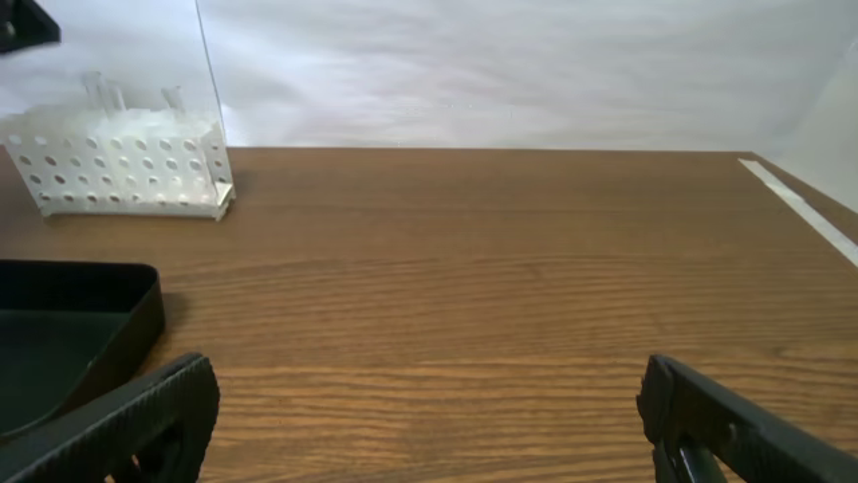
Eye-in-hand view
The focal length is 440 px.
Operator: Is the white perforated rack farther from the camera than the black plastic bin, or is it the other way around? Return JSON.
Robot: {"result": "white perforated rack"}
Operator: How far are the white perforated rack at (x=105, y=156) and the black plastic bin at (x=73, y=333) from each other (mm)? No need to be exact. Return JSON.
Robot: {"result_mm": 180}
